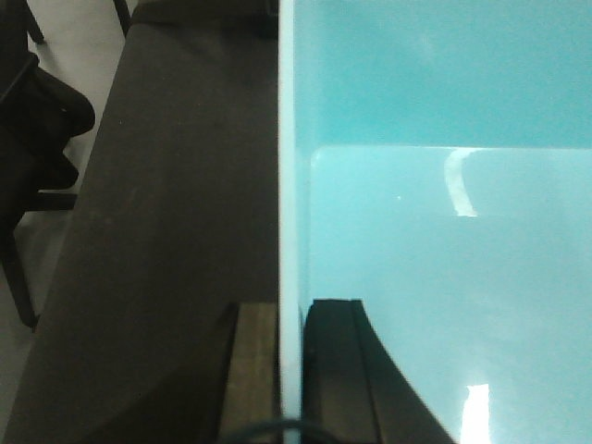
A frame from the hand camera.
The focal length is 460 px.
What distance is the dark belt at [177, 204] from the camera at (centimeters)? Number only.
53.1

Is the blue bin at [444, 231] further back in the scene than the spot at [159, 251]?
no

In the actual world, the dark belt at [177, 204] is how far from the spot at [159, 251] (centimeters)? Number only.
6.1

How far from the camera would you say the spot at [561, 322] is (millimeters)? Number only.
203

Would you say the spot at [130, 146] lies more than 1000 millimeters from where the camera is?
no

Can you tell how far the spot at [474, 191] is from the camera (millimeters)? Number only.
223

